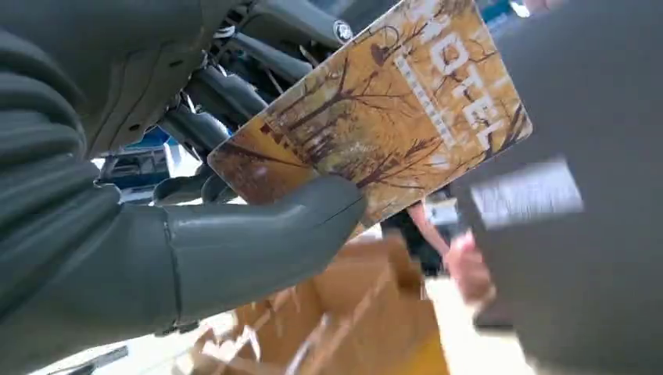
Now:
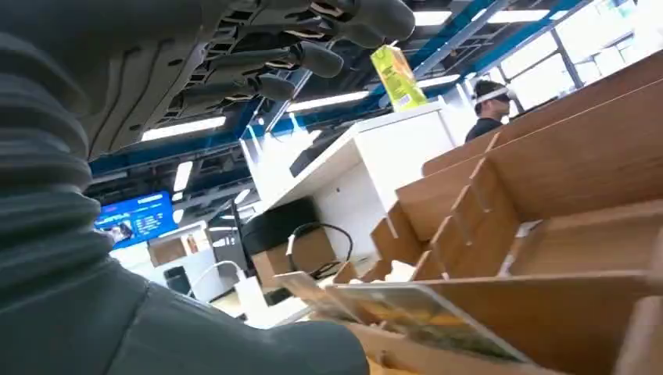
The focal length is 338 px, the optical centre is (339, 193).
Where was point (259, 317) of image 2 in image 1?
[140, 350]
